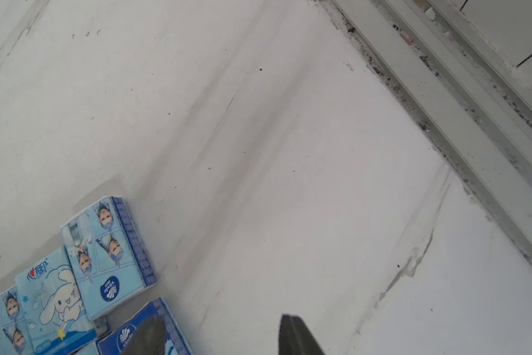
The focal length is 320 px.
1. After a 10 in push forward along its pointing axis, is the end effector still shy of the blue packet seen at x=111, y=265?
No.
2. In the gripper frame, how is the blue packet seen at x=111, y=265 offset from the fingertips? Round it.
3 in left, 4 in down and 5 in forward.
